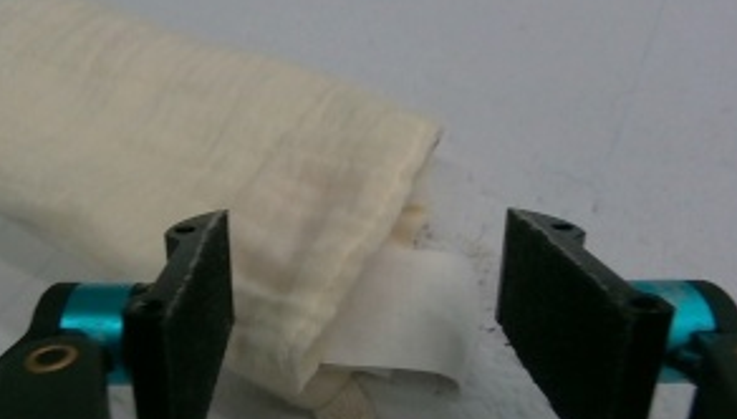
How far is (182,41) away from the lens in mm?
154

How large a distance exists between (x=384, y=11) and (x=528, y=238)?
130 millimetres

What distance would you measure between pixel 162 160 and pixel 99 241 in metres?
0.027

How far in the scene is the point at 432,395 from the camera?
0.118m

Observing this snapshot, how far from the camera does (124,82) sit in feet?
0.480

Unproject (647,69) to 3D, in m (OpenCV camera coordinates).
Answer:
(0.086, -0.043, 0.182)

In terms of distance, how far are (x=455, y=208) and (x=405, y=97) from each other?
44 mm

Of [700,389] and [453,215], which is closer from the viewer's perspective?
[700,389]

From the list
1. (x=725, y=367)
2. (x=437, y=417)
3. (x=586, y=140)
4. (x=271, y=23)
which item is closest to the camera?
(x=725, y=367)

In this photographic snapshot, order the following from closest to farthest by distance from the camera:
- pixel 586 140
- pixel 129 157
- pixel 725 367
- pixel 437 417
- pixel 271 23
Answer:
pixel 725 367
pixel 437 417
pixel 129 157
pixel 586 140
pixel 271 23

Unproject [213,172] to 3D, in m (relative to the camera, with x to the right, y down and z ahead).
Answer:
(-0.039, -0.009, 0.135)

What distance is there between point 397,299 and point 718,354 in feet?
0.228

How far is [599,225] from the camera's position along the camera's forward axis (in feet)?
0.478

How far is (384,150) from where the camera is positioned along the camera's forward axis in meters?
0.138

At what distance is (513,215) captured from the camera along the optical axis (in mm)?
102

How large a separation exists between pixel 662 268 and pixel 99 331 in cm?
12.7

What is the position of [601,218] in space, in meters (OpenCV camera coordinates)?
(0.059, 0.002, 0.147)

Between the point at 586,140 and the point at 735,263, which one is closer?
the point at 735,263

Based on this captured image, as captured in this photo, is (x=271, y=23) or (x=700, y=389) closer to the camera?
(x=700, y=389)

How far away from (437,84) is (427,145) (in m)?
0.042

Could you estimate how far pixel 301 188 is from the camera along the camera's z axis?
134mm

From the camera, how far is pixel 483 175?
15.5 cm

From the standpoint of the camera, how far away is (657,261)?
140mm
